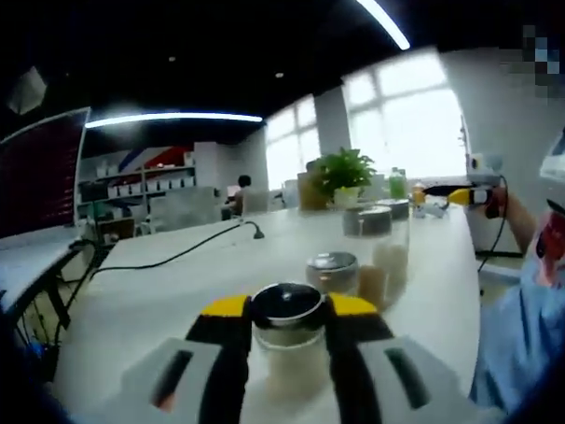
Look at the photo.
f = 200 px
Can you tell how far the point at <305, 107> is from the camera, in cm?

338.8cm

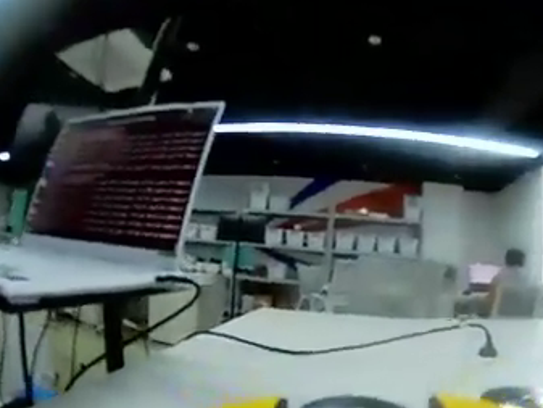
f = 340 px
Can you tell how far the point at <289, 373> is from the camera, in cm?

41.1cm

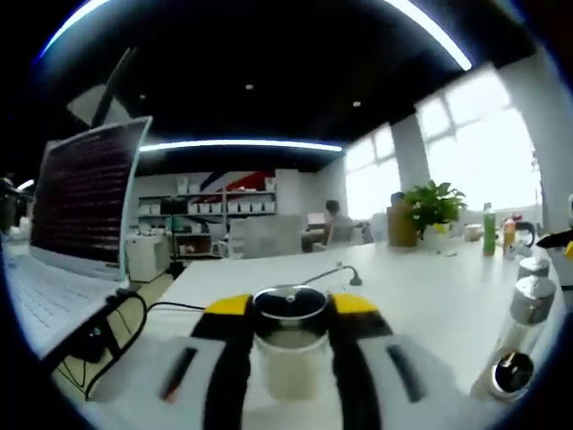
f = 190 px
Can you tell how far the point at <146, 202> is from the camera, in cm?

414.6cm

